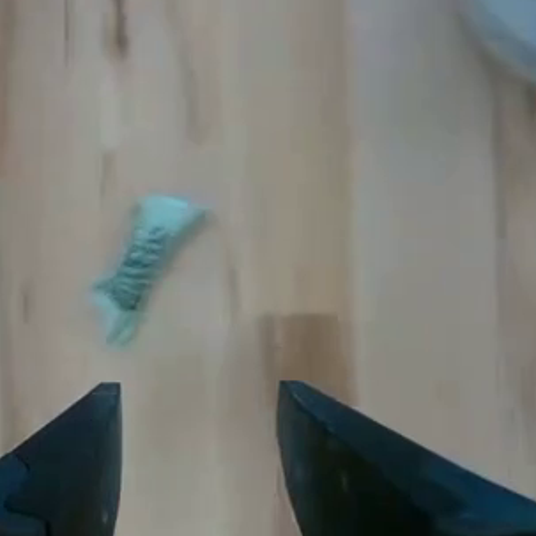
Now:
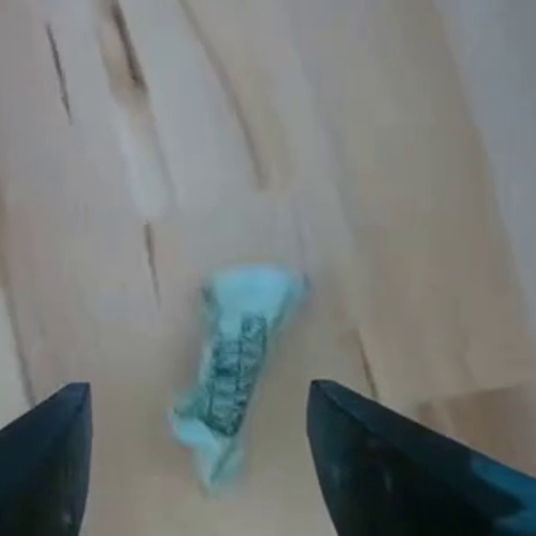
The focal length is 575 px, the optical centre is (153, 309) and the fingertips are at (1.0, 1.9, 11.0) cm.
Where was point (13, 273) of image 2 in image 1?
[5, 173]
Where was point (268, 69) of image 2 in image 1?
[216, 54]
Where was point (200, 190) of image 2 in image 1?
[149, 134]
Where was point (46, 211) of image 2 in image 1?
[38, 130]
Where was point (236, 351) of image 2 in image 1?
[142, 247]
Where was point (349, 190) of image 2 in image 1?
[252, 152]
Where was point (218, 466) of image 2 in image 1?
[117, 330]
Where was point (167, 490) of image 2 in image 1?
[76, 339]
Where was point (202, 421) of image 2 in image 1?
[110, 295]
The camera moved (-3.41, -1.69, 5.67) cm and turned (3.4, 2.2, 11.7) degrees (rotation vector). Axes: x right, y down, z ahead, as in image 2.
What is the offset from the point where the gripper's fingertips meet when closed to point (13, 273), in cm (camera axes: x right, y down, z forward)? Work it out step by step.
In image 1: (5, 173)
Lens distortion: small
With the camera's turn undone = (5, 173) rotated by (-3.4, -2.2, -11.7) degrees = (-38, 242)
Disparity in x = -38 - 13 = -51 px
Pixels from centre = -38 - 153 = -191 px
Depth = (focal length · move right - pixels from centre · move ahead) / disparity = (575 · (-3.41) - (-191) · 5.67) / (-51) = (-1960.75 - (-1082.97)) / (-51) = -877.78 / (-51) = 17.2 cm
Right of the camera = (x - centre x) · depth / focal length = (13 - 153) · 17.2 / 575 = -4.2 cm
Down from the camera = (y - centre y) · depth / focal length = (273 - 309) · 17.2 / 575 = -1.1 cm
Offset = (right, down, depth) - fingertips = (-4.2, -1.1, 17.2) - (1.0, 1.9, 11.0) = (-5.2, -3.0, 6.2) cm
Would the fingertips close on that exact spot? no
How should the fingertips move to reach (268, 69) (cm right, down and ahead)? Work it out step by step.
In image 1: (216, 54)
Lens distortion: small
With the camera's turn undone = (216, 54) rotated by (-3.4, -2.2, -11.7) degrees = (144, 89)
Disparity in x = 144 - 268 = -124 px
Pixels from centre = 144 - 153 = -9 px
Depth = (focal length · move right - pixels from centre · move ahead) / disparity = (575 · (-3.41) - (-9) · 5.67) / (-124) = (-1960.75 - (-51.03)) / (-124) = -1909.72 / (-124) = 15.4 cm
Right of the camera = (x - centre x) · depth / focal length = (268 - 153) · 15.4 / 575 = 3.1 cm
Down from the camera = (y - centre y) · depth / focal length = (69 - 309) · 15.4 / 575 = -6.4 cm
Offset = (right, down, depth) - fingertips = (3.1, -6.4, 15.4) - (1.0, 1.9, 11.0) = (2.1, -8.3, 4.4) cm
Would the fingertips close on that exact spot? no
